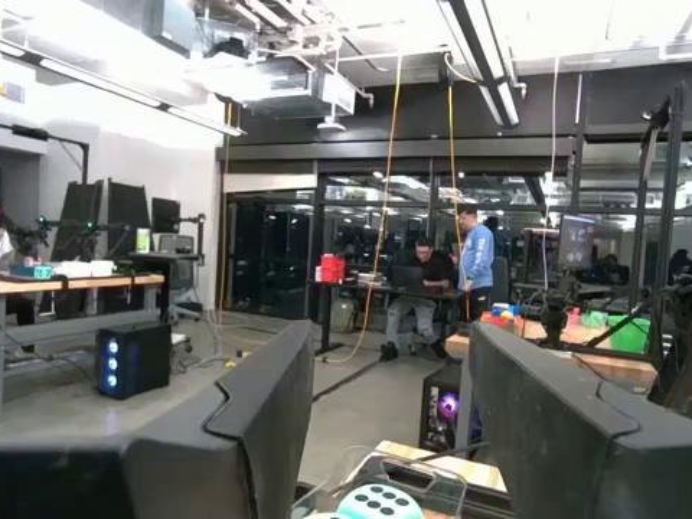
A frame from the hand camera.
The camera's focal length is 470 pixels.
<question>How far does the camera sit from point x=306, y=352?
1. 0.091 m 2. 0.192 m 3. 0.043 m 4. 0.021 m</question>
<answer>1</answer>
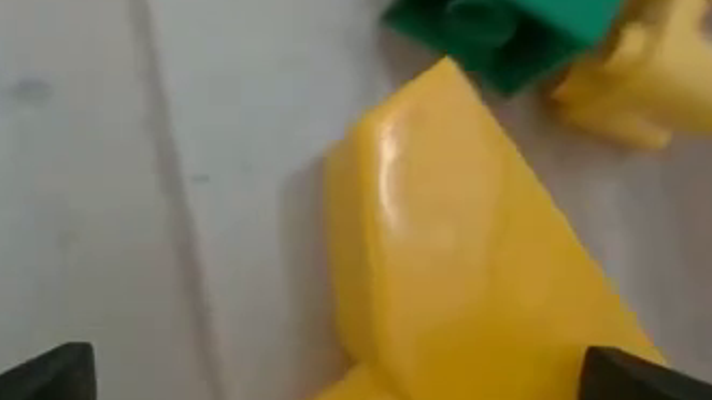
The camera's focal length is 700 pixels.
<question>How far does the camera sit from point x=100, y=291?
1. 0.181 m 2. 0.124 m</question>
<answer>2</answer>
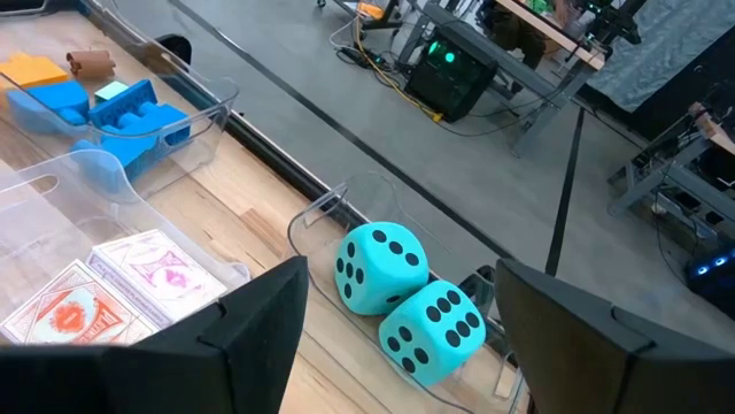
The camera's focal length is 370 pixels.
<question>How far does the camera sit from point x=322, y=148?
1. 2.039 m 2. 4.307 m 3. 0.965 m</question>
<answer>1</answer>
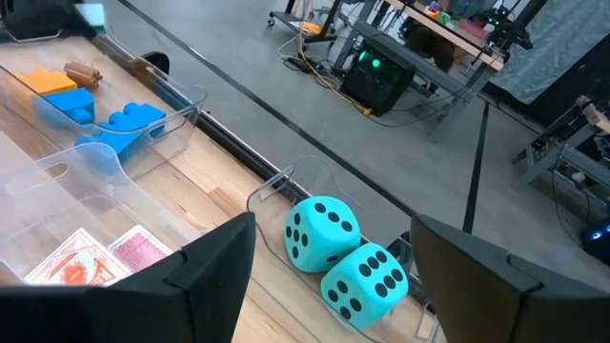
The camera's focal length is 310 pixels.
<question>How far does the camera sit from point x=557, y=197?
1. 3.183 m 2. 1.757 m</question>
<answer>1</answer>
